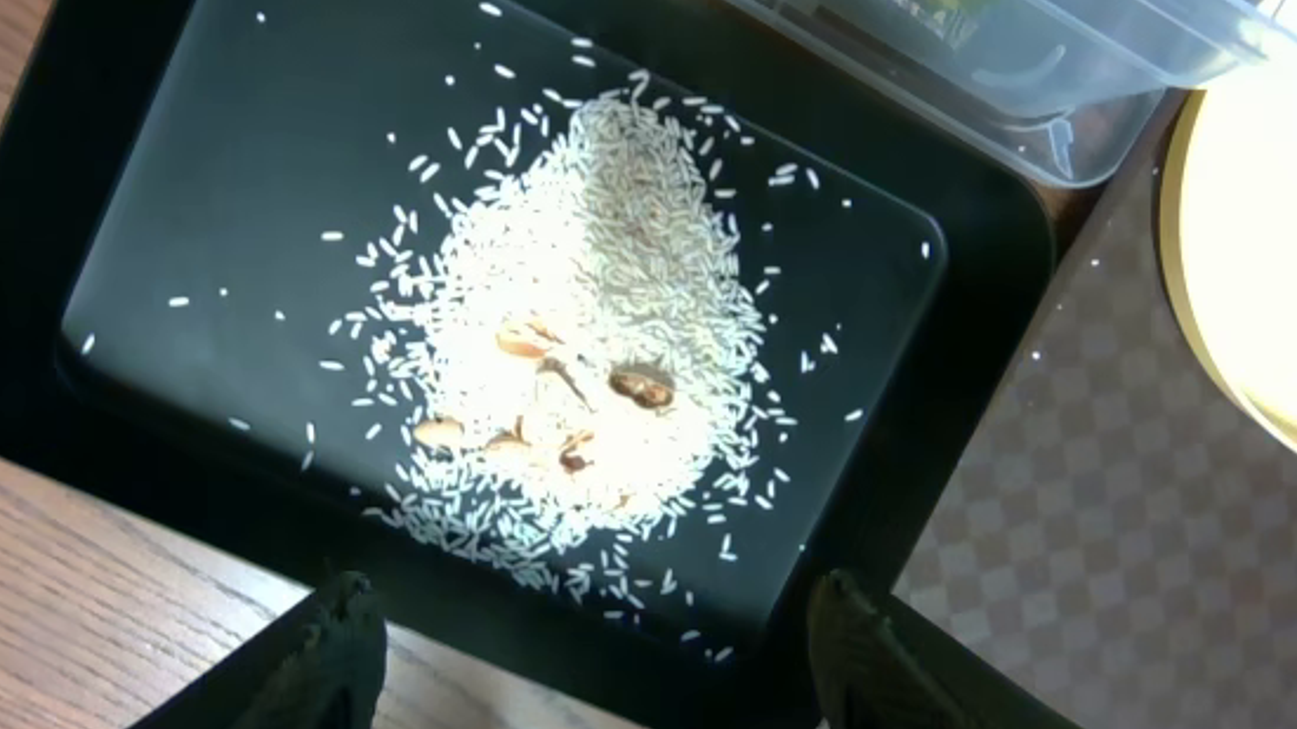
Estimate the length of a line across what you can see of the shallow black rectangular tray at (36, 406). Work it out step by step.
Physical size ≈ 27.4 cm
Opposite edges: (22, 88), (946, 475)
Size in pixels = sqrt((946 - 22)^2 + (475 - 88)^2) = 1002 px
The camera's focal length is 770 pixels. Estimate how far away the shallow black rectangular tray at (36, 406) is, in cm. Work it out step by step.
Distance from the camera = focal length * physical size / size in pixels = 770 * 27.4 / 1002 = 21.1 cm
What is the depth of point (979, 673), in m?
0.07
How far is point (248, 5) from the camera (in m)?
0.23
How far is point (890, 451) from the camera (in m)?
0.25
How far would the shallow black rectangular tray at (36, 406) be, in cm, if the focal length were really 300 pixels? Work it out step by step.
Distance from the camera = focal length * physical size / size in pixels = 300 * 27.4 / 1002 = 8.2 cm
